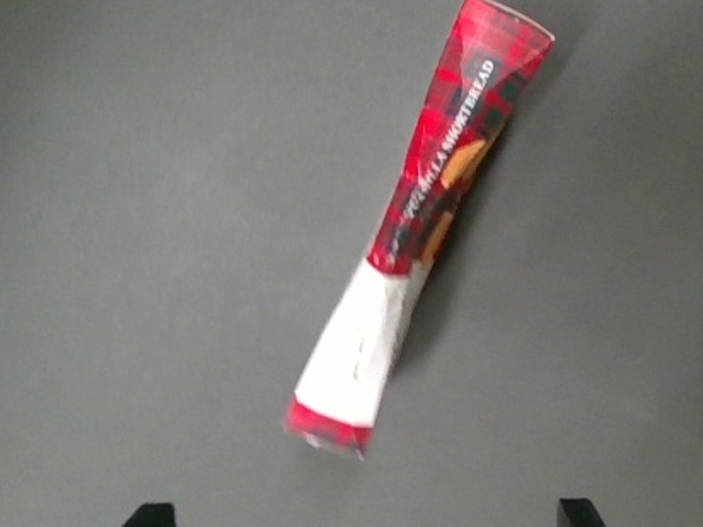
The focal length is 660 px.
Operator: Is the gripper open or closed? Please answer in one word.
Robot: Open
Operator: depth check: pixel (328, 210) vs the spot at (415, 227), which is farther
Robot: pixel (328, 210)
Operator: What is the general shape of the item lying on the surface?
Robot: Long and narrow
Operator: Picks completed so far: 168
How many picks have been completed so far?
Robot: 168 picks
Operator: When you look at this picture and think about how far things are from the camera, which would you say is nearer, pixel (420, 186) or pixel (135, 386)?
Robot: pixel (420, 186)
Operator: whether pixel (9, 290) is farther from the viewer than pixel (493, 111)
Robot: Yes.
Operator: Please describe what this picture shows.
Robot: A long, narrow shortbread packet with a red tartan pattern and a white section lies on a plain grey surface, with two dark gripper tips visible at the bottom edge.
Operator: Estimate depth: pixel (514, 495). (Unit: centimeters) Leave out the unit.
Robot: 40.7
